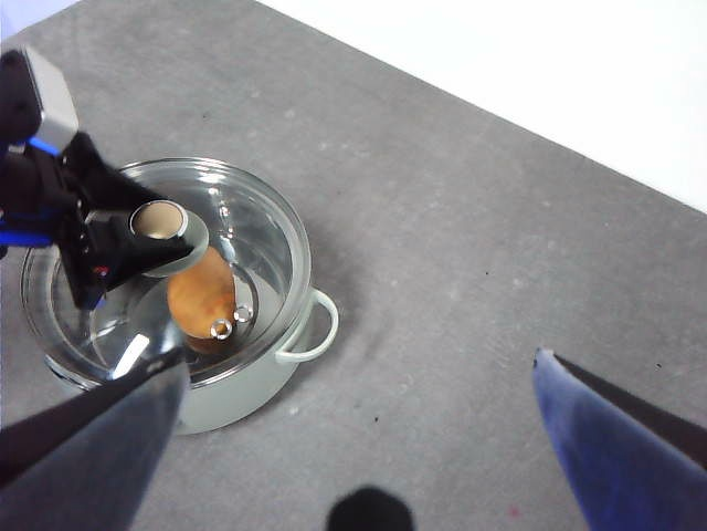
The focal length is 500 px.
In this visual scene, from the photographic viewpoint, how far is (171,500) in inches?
18.07

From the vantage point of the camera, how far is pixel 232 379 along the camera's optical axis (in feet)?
1.314

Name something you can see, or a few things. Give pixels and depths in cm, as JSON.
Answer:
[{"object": "orange-brown potato", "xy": [199, 295], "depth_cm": 45.4}, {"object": "pot", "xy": [248, 386], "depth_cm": 43.2}, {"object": "lid", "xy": [260, 228], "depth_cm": 50.3}]

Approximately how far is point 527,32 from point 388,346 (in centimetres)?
47.5

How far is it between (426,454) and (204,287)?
27.6cm

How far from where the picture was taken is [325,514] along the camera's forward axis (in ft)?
1.536

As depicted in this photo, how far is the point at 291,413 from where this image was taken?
0.514 m

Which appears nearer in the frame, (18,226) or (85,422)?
(85,422)

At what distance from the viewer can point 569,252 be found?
66.4cm

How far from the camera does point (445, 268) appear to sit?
0.631 meters

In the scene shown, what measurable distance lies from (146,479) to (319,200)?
22.51 inches

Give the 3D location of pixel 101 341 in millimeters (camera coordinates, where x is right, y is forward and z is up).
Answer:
(-248, 476, -73)

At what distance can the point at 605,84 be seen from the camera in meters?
0.685

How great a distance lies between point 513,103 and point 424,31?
176 millimetres

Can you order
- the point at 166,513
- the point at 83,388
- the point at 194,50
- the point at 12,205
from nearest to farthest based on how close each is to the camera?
the point at 12,205 → the point at 83,388 → the point at 166,513 → the point at 194,50

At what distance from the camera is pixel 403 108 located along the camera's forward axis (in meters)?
0.782

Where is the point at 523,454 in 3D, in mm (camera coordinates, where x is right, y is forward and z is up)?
(166, 518, -197)

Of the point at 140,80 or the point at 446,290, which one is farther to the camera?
the point at 140,80
